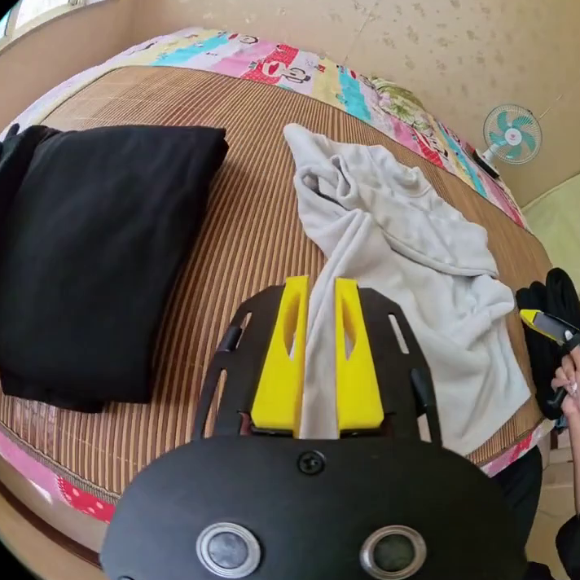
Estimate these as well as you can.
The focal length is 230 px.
Along the camera's viewing axis, pixel 308,210 is 0.32 meters out.
The depth of pixel 454,118 is 1.05 meters.
Of pixel 373,111 and pixel 312,266, the shallower in depth is pixel 312,266.
The z-distance from the camera to pixel 245,214 is 0.31 meters.
Of pixel 179,301 and pixel 250,189, the more distant from the viewpoint is pixel 250,189.
The real-world distance between pixel 250,189 and pixel 308,210 is approximately 0.10 meters.
